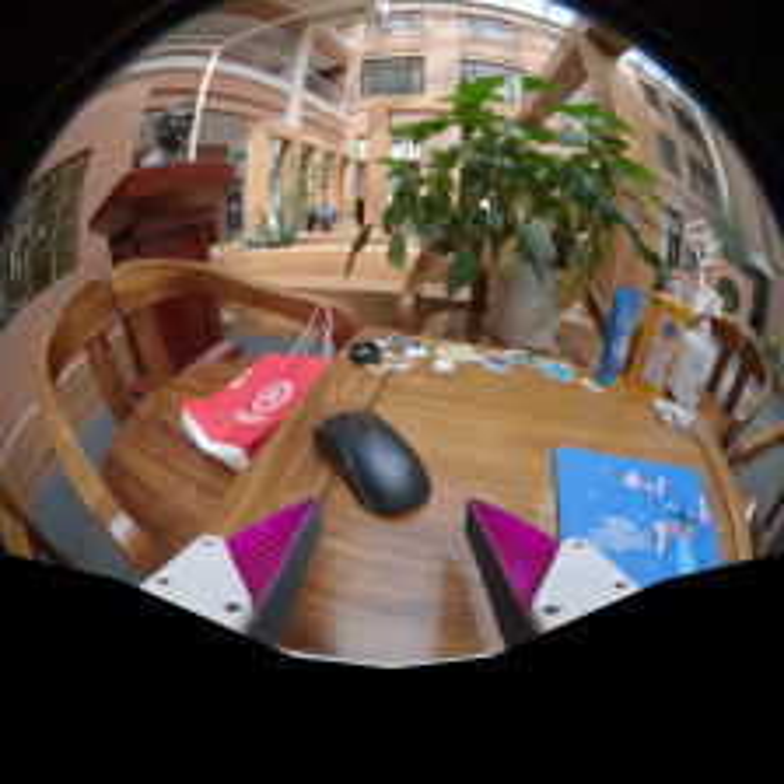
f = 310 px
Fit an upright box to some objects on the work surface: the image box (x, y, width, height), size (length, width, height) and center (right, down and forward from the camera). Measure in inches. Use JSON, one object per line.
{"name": "black computer mouse", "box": [312, 410, 118, 108], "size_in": [4.2, 2.1, 1.3], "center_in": [-0.7, 2.3, 9.9]}

